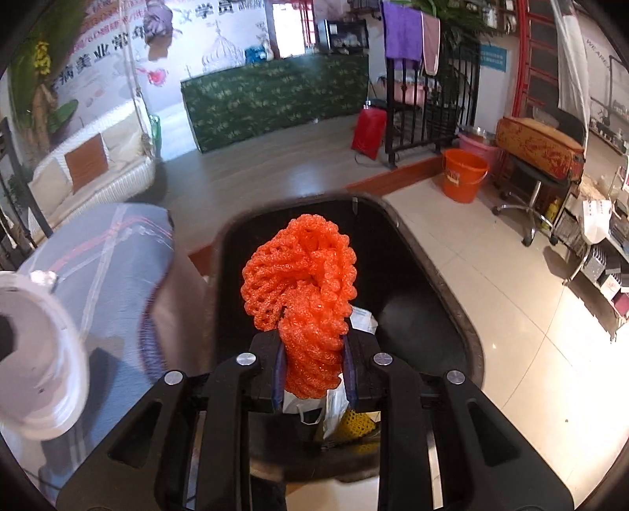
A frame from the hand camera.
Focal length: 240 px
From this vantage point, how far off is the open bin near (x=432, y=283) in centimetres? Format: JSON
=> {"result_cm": 18.7}
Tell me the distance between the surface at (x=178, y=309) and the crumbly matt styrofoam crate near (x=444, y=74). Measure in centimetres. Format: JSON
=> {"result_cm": null}
